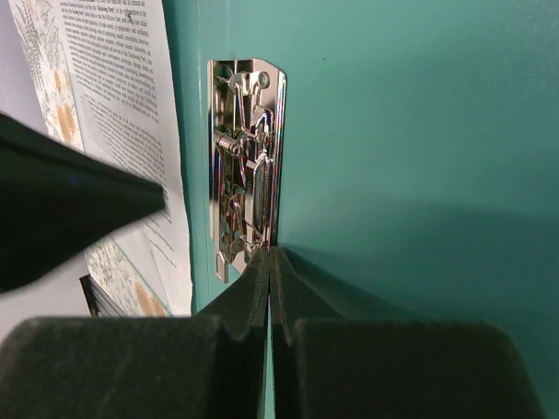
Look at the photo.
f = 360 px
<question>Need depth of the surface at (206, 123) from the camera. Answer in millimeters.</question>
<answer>Close to 152 millimeters.</answer>
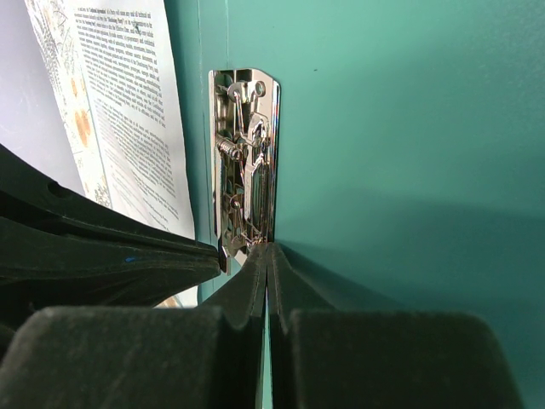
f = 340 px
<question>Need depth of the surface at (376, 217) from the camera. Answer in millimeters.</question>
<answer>Close to 95 millimeters.</answer>
